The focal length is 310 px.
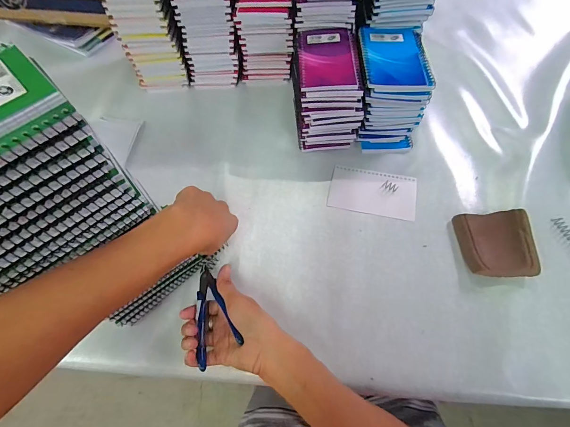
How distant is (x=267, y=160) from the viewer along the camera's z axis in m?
0.51

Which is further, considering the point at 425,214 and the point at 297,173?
the point at 297,173

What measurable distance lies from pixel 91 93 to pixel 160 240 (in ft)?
1.64

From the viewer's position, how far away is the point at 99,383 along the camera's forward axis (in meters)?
1.11

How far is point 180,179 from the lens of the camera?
1.637 feet

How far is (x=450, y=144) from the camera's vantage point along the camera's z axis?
1.668ft

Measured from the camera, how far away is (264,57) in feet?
1.85

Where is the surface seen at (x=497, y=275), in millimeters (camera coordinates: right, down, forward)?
(272, 80, 391)

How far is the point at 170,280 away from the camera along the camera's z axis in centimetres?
39.2

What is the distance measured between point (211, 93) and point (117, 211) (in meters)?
0.41

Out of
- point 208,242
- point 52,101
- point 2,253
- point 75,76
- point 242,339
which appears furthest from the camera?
point 75,76

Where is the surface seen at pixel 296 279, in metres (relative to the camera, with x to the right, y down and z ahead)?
(0.016, 0.090, 0.416)

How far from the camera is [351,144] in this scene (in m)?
0.52

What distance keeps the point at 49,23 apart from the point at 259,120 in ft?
1.71

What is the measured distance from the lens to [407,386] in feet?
1.16

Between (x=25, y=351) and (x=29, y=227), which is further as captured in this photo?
(x=29, y=227)

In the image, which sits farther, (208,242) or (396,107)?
(396,107)

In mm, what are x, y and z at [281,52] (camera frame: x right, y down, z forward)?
(-6, -291, 551)

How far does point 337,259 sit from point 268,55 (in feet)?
1.28

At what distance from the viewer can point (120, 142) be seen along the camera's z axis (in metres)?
0.53

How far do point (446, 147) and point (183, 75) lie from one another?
1.609 feet

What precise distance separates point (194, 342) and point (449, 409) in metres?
1.11

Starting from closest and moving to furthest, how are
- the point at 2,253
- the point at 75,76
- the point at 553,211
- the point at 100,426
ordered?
the point at 2,253 → the point at 553,211 → the point at 75,76 → the point at 100,426
